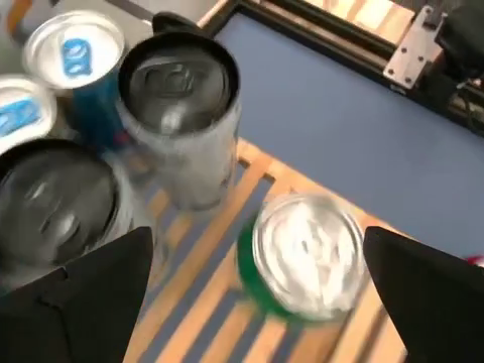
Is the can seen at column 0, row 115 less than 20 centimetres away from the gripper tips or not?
Yes.
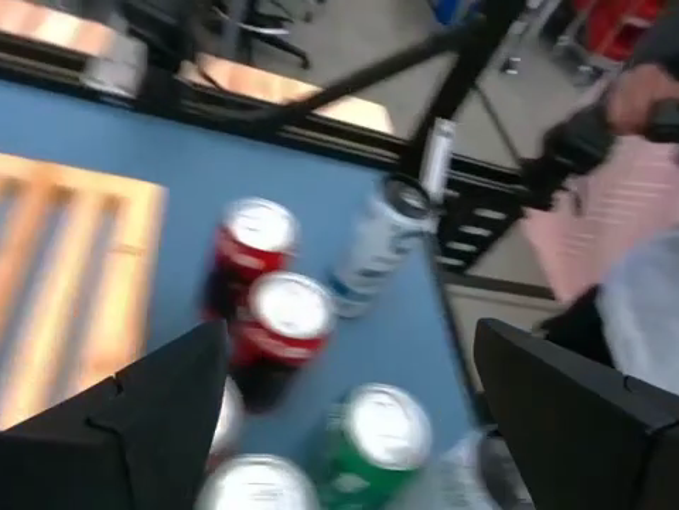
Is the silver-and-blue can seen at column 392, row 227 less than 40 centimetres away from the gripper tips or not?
Yes.
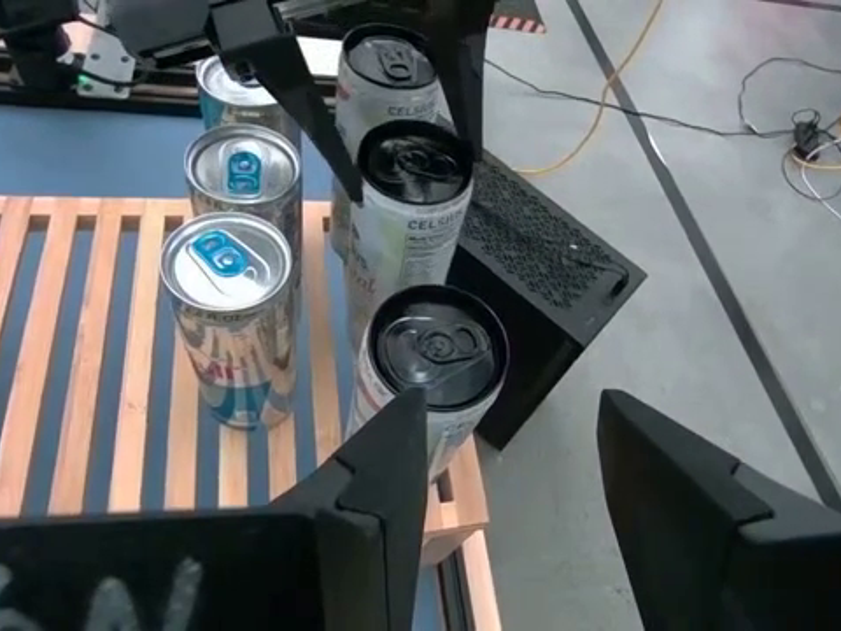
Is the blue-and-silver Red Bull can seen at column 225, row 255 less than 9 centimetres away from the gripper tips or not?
No.
